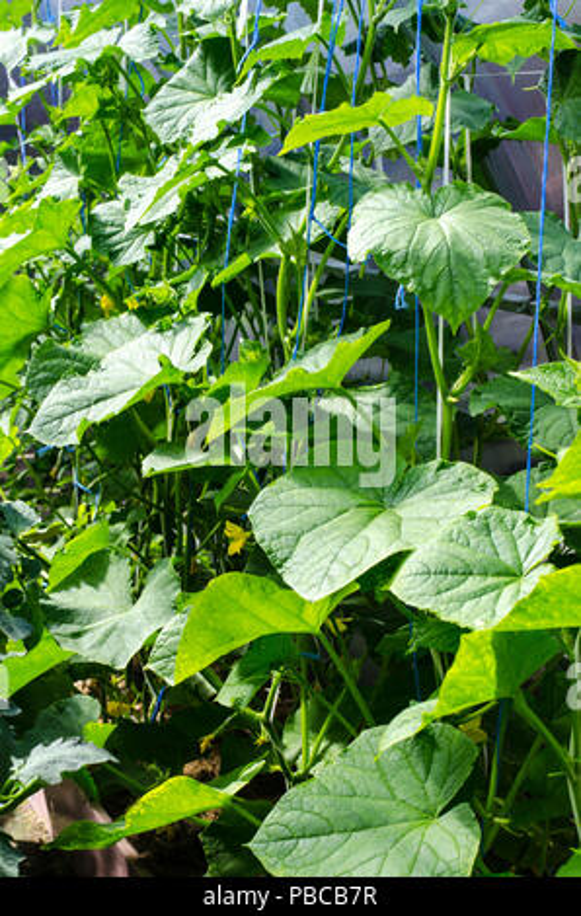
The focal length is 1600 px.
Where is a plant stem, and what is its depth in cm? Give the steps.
Pixel: (441, 106)
Endpoints: (427, 191), (453, 12)
Size in the image = sqrt((453 - 427)^2 + (191 - 12)^2) = 181 px
Real size ≈ 14.2 cm
Depth = focal length * real size / size in the image = 1600 * 14.2 / 181 = 125.5 cm
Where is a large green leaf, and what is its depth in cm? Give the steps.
Pixel: (357, 519)
Endpoints: (260, 544), (494, 484)
Size in the image = sqrt((494 - 260)^2 + (544 - 484)^2) = 242 px
Real size ≈ 18.0 cm
Depth = focal length * real size / size in the image = 1600 * 18.0 / 242 = 119.0 cm
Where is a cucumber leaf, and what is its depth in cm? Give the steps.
Pixel: (379, 813)
Endpoints: (252, 850), (468, 774)
Size in the image = sqrt((468 - 252)^2 + (850 - 774)^2) = 229 px
Real size ≈ 16.4 cm
Depth = focal length * real size / size in the image = 1600 * 16.4 / 229 = 114.6 cm
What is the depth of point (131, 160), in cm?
178.3
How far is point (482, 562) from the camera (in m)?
1.093
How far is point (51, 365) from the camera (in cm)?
155.2
